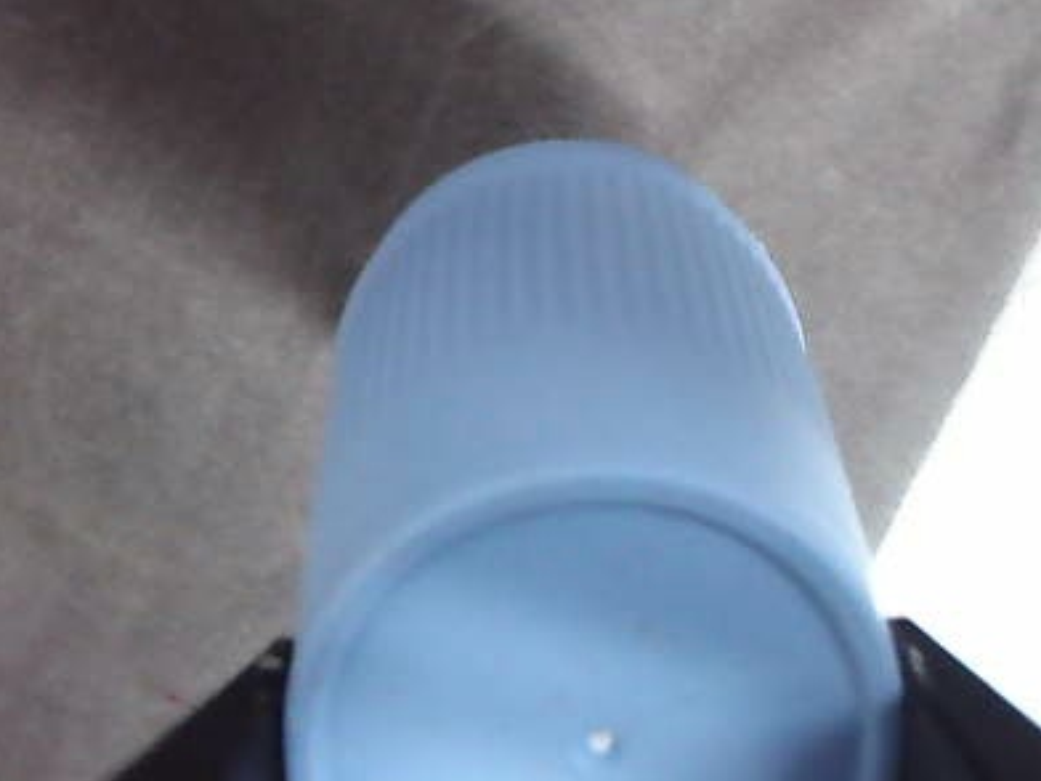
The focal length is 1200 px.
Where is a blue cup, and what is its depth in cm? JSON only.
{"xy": [593, 723], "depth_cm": 10.6}
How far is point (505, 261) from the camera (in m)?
0.13
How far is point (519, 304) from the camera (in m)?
0.12
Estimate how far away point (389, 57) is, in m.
0.28
